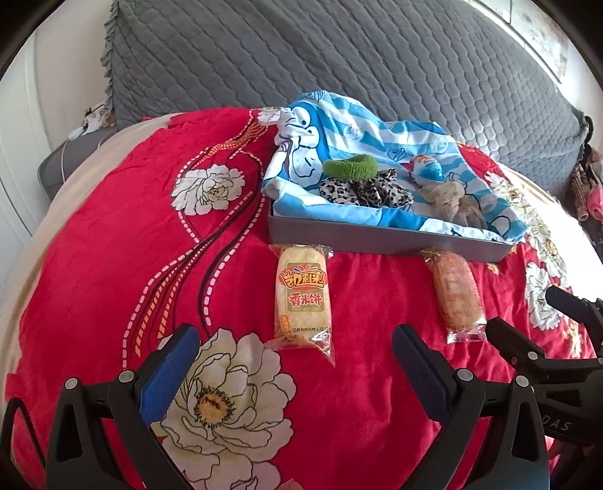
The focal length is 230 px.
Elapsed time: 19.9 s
Is it more than 0.39 m from the camera to the blue toy egg at 427,166? Write 1 for yes and 0 for no. 0
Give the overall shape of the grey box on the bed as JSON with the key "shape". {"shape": "rectangular"}
Report the depth value at the point at 402,385. Tell me briefly. It's 0.145 m away.
Say whether the leopard-print scrunchie at 362,190 is located less than 0.1 m from the camera that shot this. Write 1 for yes and 0 for no. 0
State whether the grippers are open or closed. Both open
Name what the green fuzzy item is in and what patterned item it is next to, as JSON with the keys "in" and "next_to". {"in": "cloth-lined grey box", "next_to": "black-and-white spotted fabric item"}
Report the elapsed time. 19.9 s
